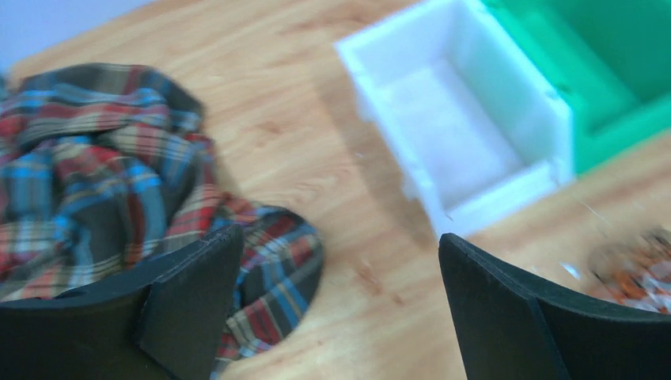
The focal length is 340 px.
**Question:** For a person standing where the camera is and facing the same way, which hand, right or left, is farther from the plaid shirt @ (112, 197)?
**Answer:** right

**Question:** Which way should the white bin @ (467, 110) be pushed to move it toward the middle of the photo, left or right?
**Answer:** left

**Question:** If the gripper is at the image centre, which way, right or left, must it move in the image to get away from the plaid shirt @ (112, 197)?
**Answer:** right

